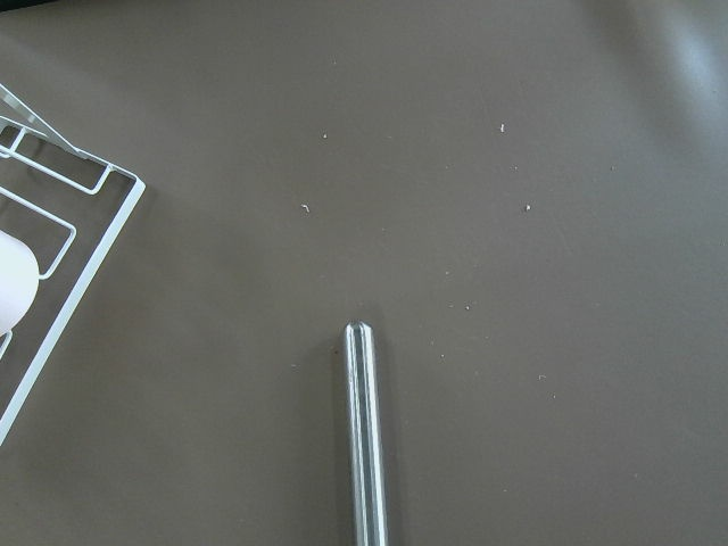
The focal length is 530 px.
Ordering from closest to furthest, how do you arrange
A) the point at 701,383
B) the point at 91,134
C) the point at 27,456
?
the point at 27,456, the point at 701,383, the point at 91,134

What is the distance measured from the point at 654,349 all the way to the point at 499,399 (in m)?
0.127

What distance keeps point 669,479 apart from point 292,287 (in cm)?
31.0

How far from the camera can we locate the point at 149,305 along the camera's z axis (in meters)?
0.399

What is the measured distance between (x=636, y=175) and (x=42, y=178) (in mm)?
477

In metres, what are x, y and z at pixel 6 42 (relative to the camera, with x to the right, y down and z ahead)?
(-0.303, -0.197, 0.443)

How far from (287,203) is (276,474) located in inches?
8.04

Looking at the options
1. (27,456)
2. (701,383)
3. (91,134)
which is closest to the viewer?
(27,456)

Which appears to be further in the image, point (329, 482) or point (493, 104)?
point (493, 104)

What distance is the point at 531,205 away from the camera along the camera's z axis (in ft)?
1.398

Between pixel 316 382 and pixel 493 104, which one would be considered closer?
pixel 316 382

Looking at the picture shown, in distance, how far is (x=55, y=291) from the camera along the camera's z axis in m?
0.396

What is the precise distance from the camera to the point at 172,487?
1.219 ft

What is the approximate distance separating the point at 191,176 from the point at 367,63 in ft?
0.577

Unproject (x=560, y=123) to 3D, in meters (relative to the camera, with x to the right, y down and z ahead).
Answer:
(0.164, -0.128, 0.443)

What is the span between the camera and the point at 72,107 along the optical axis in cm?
43.2

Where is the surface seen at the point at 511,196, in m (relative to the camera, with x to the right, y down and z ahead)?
(0.118, -0.065, 0.427)

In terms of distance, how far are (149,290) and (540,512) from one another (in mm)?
329

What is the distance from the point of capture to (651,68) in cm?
45.6

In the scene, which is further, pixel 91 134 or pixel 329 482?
pixel 91 134

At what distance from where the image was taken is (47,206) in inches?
16.15

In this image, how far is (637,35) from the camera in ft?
1.518

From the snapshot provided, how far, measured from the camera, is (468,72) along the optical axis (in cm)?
45.0
